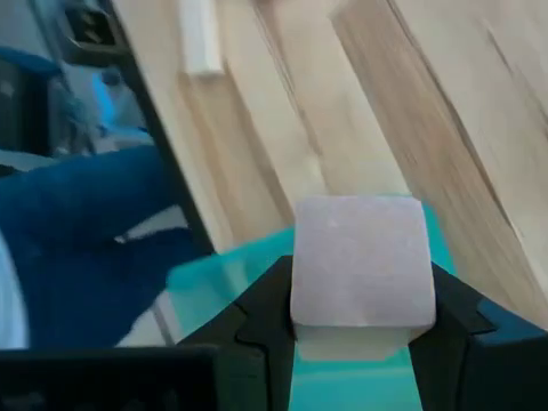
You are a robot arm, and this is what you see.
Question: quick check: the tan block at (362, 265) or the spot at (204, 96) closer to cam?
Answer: The tan block at (362, 265) is the nearer one.

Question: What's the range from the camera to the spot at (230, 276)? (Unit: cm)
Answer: 24.8 cm from the camera.

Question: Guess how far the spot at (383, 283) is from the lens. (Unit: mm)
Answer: Close to 76 mm.

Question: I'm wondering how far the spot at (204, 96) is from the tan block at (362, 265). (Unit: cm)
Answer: The distance is about 26.7 cm.

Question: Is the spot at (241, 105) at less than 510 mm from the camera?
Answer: Yes

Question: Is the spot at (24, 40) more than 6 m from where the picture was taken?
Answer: No

